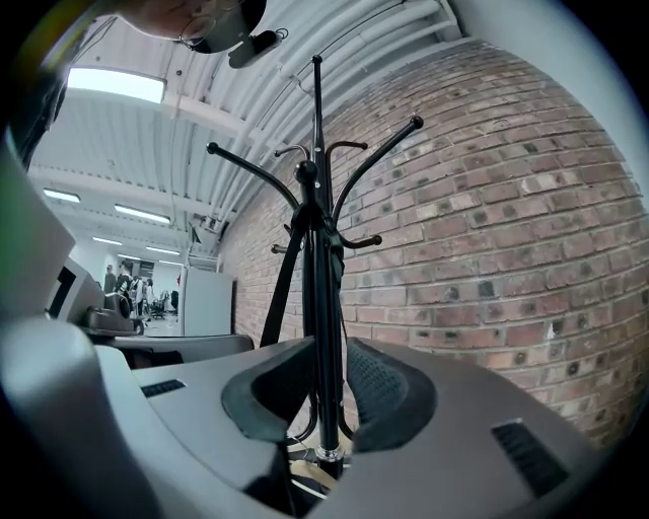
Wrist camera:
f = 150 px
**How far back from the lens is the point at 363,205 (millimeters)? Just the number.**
551

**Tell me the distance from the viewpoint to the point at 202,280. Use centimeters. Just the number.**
131.0

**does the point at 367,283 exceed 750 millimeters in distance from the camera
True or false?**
false

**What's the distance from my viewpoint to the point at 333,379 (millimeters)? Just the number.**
178

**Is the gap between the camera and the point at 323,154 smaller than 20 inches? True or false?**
true

